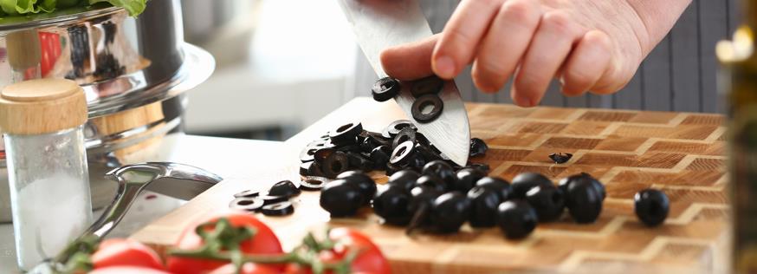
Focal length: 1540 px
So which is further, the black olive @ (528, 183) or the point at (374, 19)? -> Of the black olive @ (528, 183) and the point at (374, 19), the more remote from the camera is the point at (374, 19).
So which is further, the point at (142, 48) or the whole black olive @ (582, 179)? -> Of the point at (142, 48) and the whole black olive @ (582, 179), the more remote from the camera is the point at (142, 48).
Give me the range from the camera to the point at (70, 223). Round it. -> Along the camera's viewing axis, the point at (70, 223) is 30 inches out.
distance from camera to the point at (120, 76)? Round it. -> The point at (120, 76) has a depth from the camera of 34 inches.
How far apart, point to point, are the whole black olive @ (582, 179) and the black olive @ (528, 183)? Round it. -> Measured in 3D, the distance from the whole black olive @ (582, 179) to the black olive @ (528, 183) is 1 inch.
